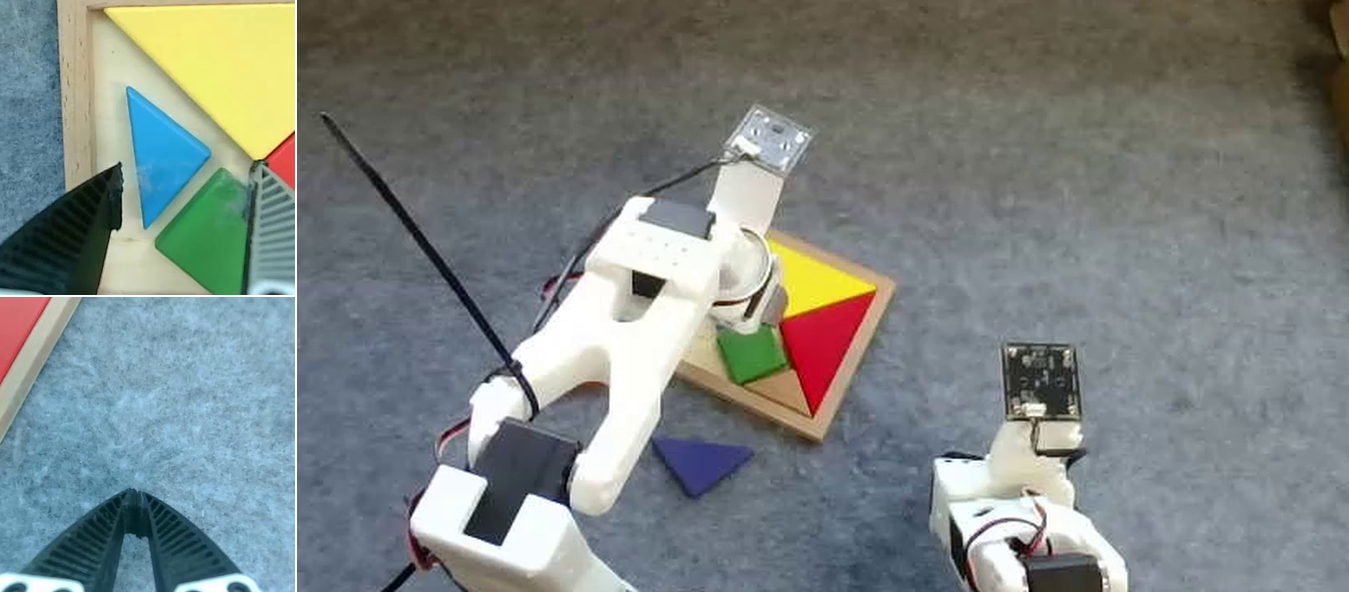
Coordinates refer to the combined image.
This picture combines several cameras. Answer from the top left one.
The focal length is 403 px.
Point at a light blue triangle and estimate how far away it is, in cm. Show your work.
Position in the image: (161, 152)
Edge pixels: (135, 158), (208, 148)
Size in the image = √((208 − 135)² + (158 − 148)²) = 74 px
Physical size ≈ 2.4 cm
Depth = focal length × physical size / size in the image = 403 × 2.4 / 74 = 13.1 cm
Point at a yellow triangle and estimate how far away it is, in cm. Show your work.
Position in the image: (264, 62)
Edge pixels: (264, 4), (268, 154)
Size in the image = √((268 − 264)² + (154 − 4)²) = 150 px
Physical size ≈ 4.6 cm
Depth = focal length × physical size / size in the image = 403 × 4.6 / 150 = 12.4 cm
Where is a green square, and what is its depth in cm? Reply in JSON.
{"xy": [206, 237], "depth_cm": 13.5}
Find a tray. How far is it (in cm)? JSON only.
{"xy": [74, 80], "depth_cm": 13.2}
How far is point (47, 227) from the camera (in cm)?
9.8
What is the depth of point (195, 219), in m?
0.135
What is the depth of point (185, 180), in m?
0.134
